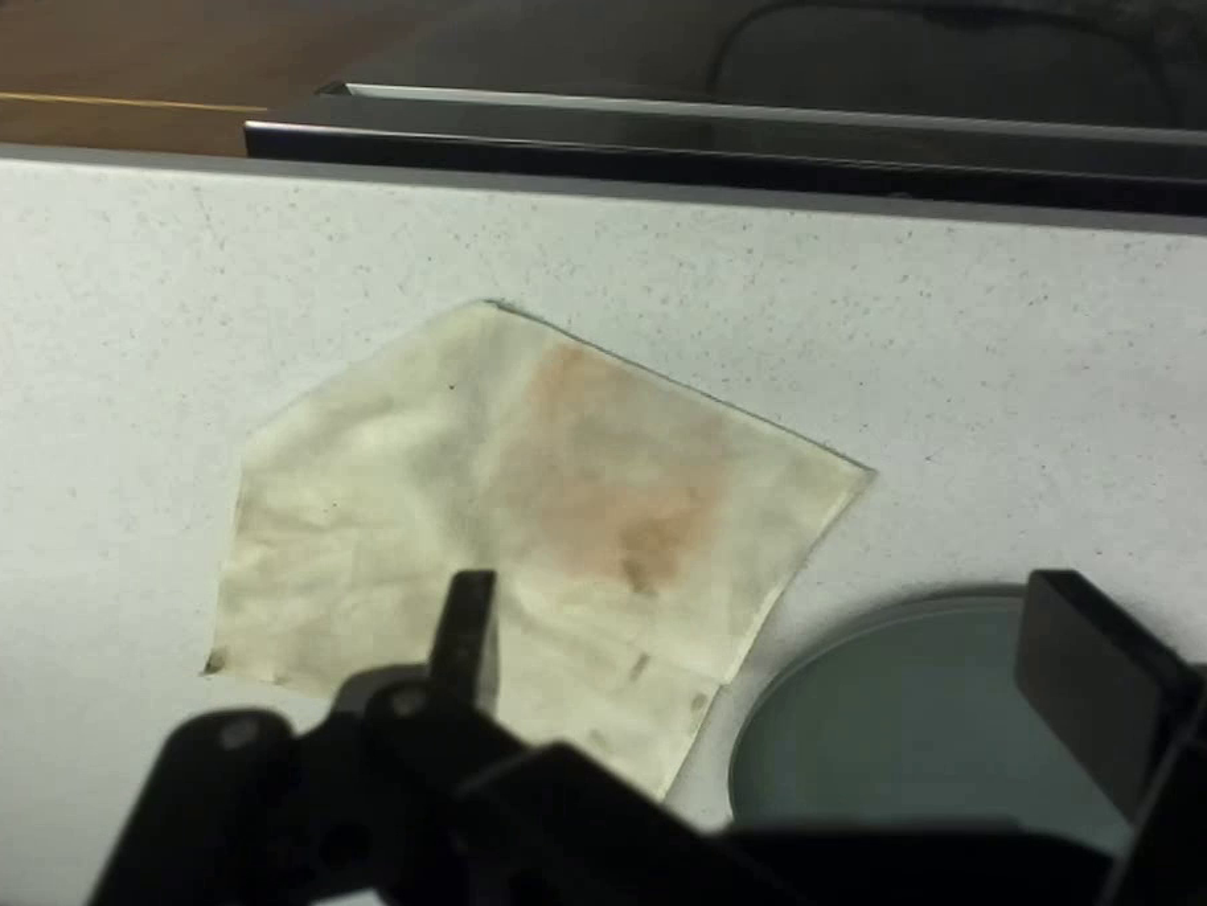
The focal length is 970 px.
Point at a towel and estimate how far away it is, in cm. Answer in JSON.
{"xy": [537, 464], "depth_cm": 48.3}
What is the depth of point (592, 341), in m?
0.443
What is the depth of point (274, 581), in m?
0.551
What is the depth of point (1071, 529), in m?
0.461
